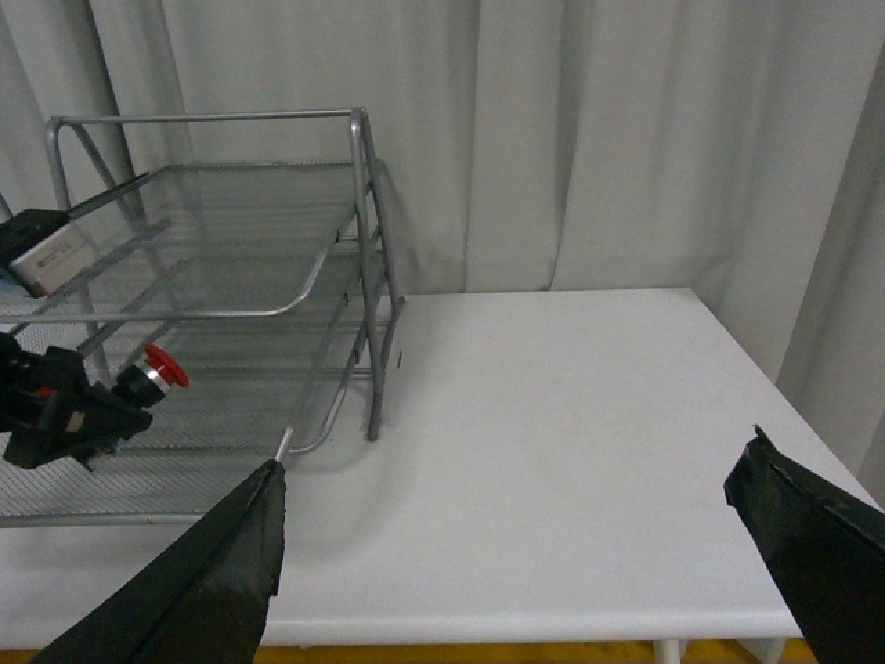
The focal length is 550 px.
hand lateral shift for the button near (168, 365): 7.6 in to the left
the button near (168, 365) camera depth: 14.4 in
